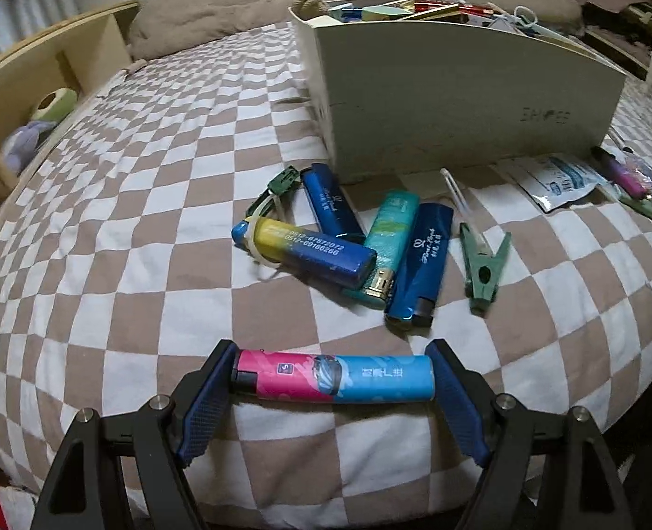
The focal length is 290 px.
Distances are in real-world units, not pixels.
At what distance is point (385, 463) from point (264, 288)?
9.7 centimetres

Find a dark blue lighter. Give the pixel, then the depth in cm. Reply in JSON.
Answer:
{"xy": [333, 203], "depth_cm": 16.5}

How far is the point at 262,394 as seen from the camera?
98 millimetres

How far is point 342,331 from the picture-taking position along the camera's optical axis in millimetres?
123

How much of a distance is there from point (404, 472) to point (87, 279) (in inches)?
8.66

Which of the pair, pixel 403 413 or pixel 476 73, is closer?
pixel 403 413

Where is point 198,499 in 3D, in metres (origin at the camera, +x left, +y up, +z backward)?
(0.053, -0.097, -0.080)

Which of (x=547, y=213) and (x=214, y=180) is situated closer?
(x=547, y=213)

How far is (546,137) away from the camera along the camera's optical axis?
0.567ft

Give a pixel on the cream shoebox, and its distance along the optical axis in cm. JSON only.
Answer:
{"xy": [450, 102], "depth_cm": 15.0}

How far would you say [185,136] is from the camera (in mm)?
270

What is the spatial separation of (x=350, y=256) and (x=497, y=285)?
0.073 meters

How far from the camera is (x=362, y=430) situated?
98 mm

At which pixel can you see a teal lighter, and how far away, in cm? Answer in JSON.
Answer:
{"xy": [386, 247], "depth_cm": 14.2}

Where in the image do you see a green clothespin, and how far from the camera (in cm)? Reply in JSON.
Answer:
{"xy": [482, 271], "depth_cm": 12.7}

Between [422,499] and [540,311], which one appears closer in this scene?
[422,499]

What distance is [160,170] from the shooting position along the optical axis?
22.8cm

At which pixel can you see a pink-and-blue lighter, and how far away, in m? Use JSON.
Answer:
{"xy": [333, 378], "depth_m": 0.096}

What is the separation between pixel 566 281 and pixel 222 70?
587mm

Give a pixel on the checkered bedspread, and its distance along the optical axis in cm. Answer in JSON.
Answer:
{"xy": [123, 238], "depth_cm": 17.2}

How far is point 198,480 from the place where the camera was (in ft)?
0.278

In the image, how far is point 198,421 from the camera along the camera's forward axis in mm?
70

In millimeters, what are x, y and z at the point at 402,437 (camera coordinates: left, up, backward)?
(-30, -68, -95)
